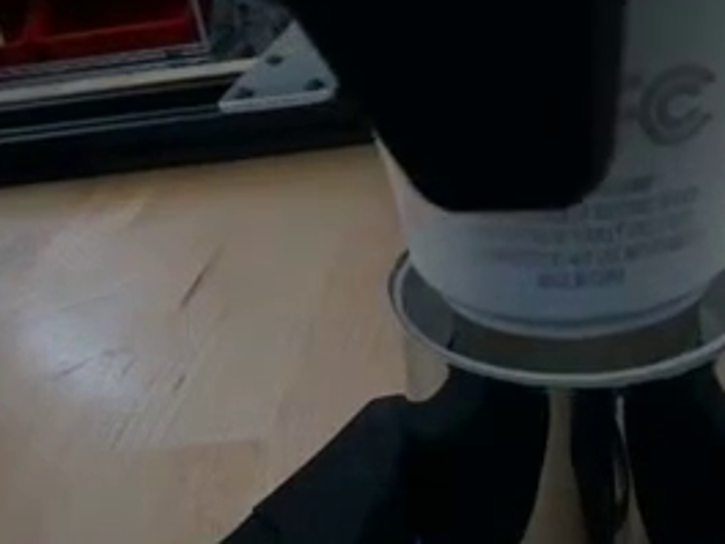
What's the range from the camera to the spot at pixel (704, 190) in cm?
6.7 centimetres

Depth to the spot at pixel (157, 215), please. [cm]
34.3 centimetres

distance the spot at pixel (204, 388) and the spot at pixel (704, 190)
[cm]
18.2 centimetres

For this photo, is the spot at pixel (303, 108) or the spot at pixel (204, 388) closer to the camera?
the spot at pixel (204, 388)

